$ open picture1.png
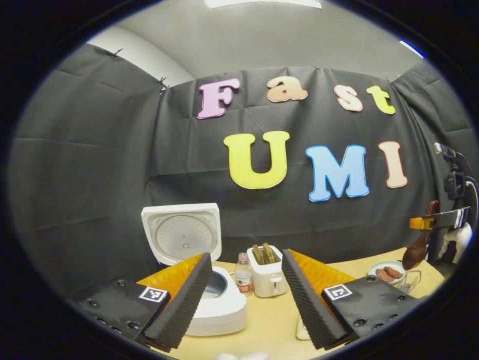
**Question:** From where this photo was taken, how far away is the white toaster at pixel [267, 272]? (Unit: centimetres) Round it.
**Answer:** About 45 cm.

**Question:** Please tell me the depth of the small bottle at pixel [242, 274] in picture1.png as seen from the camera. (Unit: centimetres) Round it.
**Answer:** About 49 cm.

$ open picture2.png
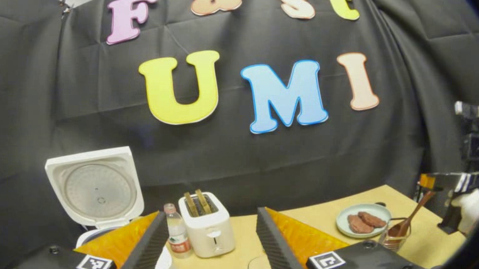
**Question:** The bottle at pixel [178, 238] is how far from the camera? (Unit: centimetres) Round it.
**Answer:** About 52 cm.

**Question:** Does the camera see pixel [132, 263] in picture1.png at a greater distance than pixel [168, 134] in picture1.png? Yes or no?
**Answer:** No.

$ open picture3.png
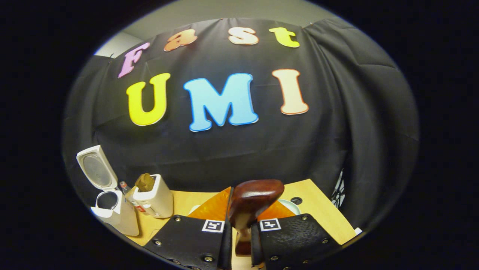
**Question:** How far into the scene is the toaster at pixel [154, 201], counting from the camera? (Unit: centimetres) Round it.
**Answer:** About 30 cm.

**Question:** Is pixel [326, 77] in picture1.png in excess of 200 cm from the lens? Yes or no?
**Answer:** No.

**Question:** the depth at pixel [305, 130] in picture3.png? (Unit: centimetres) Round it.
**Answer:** About 65 cm.

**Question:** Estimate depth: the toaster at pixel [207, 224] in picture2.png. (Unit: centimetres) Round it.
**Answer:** About 51 cm.

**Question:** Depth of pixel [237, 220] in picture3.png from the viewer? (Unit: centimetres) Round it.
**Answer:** About 7 cm.

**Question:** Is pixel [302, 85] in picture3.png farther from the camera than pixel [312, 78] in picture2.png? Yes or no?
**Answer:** No.

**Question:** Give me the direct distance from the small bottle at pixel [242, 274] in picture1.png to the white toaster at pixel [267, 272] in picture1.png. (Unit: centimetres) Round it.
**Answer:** About 9 cm.

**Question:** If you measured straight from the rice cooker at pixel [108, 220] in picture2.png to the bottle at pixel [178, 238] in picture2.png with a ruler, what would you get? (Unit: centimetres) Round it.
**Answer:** About 23 cm.

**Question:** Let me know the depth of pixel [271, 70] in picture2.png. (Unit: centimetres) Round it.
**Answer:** About 83 cm.

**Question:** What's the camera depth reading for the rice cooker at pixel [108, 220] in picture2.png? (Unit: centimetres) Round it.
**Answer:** About 47 cm.

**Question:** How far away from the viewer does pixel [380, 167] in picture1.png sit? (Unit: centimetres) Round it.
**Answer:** About 67 cm.

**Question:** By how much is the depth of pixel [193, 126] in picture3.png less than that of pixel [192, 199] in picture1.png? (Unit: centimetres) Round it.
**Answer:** 33 cm.

